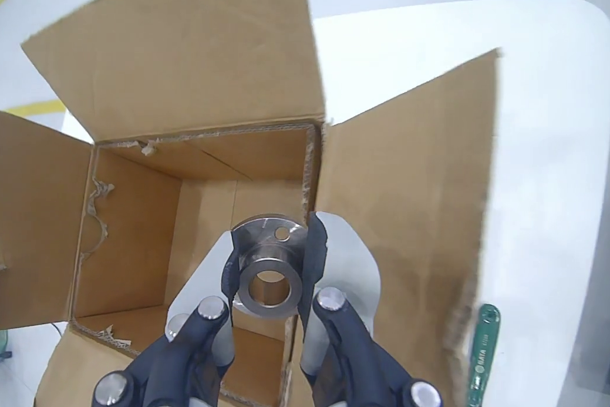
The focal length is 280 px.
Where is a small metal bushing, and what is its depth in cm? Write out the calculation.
Position in the image: (270, 243)
Opposite edges: (262, 317), (270, 214)
Span in pixels = sqrt((270 - 262)^2 + (317 - 214)^2) = 103 px
Actual span: about 4.6 cm
Depth = focal length * actual span / span in pixels = 280 * 4.6 / 103 = 12.5 cm
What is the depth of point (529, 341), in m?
0.265
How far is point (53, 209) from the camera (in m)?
0.320
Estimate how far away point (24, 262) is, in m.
0.299
